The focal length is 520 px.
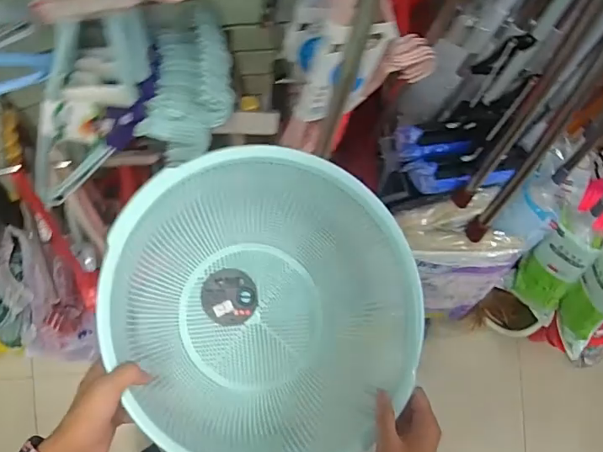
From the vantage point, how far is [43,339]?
3.823 ft

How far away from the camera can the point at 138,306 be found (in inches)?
20.06

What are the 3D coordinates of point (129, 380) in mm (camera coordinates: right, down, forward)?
(-145, 131, 408)

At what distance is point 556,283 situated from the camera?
3.607 ft

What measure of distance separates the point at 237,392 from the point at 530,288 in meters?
0.875

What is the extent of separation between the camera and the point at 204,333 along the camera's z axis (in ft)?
1.791

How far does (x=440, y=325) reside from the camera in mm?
1630

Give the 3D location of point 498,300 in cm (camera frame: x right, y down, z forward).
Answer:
(52.9, 16.2, 128.9)

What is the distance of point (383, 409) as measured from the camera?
1.542ft

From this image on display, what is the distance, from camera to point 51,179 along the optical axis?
741mm

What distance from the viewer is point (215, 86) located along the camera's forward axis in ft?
2.064

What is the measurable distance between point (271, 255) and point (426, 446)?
27.0cm

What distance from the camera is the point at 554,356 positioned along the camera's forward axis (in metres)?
1.677

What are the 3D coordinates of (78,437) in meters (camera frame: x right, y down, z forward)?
(-0.187, 0.181, 0.387)
